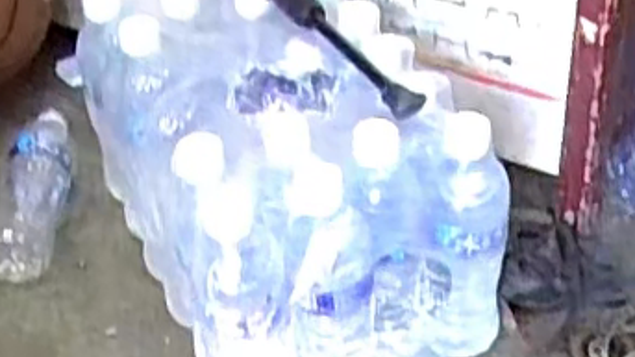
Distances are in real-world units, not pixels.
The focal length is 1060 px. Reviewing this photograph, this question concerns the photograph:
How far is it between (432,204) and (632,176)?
28.5 cm

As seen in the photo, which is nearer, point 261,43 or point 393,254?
point 393,254

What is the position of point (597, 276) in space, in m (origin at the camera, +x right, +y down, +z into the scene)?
(0.241, 0.085, 0.908)

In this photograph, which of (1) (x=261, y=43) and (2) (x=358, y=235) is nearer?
(2) (x=358, y=235)

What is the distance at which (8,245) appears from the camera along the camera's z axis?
3.007 feet

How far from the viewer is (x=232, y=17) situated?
93.9 cm

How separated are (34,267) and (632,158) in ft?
1.783

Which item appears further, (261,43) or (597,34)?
(261,43)

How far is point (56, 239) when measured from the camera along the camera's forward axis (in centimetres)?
96.1

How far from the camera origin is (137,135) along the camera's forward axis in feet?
2.944

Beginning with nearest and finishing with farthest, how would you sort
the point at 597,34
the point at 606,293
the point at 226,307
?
the point at 226,307, the point at 597,34, the point at 606,293

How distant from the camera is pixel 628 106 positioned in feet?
3.407

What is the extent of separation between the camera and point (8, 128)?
112.7 centimetres

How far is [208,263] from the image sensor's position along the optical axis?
2.360 ft

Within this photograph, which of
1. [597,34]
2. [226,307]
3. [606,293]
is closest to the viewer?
[226,307]

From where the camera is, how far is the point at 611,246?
934mm

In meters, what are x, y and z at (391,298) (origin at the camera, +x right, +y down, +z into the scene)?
(0.059, 0.095, 0.836)

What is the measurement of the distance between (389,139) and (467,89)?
0.276 meters

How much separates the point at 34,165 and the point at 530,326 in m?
0.474

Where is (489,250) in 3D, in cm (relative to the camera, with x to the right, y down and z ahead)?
(12.8, 5.4, 78.3)

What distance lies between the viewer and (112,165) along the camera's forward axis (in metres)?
0.979

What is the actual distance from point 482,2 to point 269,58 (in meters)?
0.190

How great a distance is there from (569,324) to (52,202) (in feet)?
1.616
